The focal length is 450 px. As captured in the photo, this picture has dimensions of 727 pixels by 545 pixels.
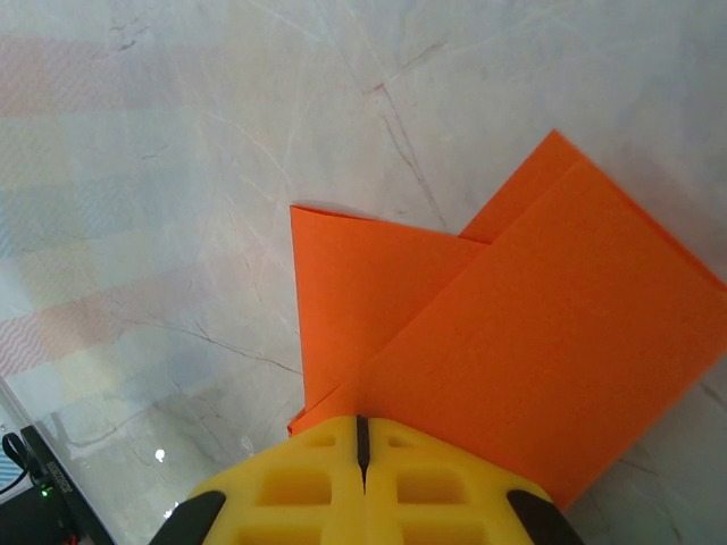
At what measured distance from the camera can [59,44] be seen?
137 mm

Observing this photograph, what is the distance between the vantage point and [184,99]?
4.02 inches

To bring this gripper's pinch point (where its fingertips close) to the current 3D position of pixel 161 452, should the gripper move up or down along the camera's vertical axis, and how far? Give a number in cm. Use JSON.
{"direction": "down", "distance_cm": 4.3}

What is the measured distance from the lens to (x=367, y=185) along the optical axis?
0.245ft

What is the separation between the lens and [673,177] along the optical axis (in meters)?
0.047

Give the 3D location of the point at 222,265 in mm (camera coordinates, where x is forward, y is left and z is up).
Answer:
(113, 35, 2)

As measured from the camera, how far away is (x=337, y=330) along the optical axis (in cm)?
8.7

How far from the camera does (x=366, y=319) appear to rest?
8.1 centimetres

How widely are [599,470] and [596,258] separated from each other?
3.1 cm

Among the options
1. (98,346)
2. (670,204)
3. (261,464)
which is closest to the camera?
(670,204)

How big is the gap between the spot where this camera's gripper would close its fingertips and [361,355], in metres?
0.021

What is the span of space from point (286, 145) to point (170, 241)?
61 mm

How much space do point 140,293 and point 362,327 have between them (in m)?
0.106

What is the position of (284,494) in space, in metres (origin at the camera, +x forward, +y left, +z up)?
(0.072, 0.012, -0.036)

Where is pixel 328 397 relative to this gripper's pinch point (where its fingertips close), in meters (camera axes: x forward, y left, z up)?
(0.001, 0.008, 0.009)

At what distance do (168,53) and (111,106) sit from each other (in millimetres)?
38

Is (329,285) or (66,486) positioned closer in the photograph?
(329,285)

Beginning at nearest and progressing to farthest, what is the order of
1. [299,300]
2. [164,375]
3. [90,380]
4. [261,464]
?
[261,464], [299,300], [164,375], [90,380]

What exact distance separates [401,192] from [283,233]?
1.27 inches

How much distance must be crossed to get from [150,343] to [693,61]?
16.9 cm

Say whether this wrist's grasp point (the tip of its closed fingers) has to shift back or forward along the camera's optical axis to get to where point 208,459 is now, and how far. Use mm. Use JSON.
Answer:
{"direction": "forward", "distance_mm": 68}

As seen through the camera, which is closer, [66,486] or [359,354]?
[359,354]

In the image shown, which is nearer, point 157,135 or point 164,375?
point 157,135

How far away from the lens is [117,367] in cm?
19.9

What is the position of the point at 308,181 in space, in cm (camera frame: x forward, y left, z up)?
(8.4, 0.9, 1.7)

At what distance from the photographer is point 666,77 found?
1.78 inches

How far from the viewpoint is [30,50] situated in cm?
15.4
